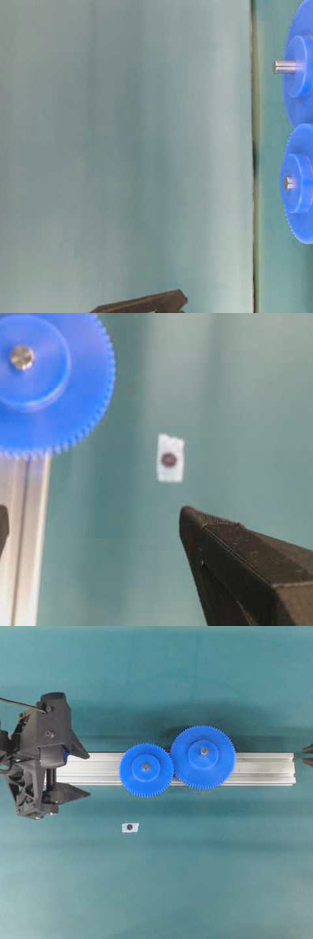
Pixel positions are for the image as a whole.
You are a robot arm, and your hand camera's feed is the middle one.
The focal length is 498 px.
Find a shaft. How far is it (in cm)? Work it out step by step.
Pixel: (20, 357)
Endpoints: (11, 352), (33, 363)
Size in pixels = sqrt((33 - 11)^2 + (363 - 352)^2) = 25 px
Physical size: about 1.2 cm
Depth = focal length * physical size / size in pixels = 498 * 1.2 / 25 = 23.9 cm
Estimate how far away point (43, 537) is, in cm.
31.3
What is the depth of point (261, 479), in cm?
33.2
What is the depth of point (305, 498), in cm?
33.3
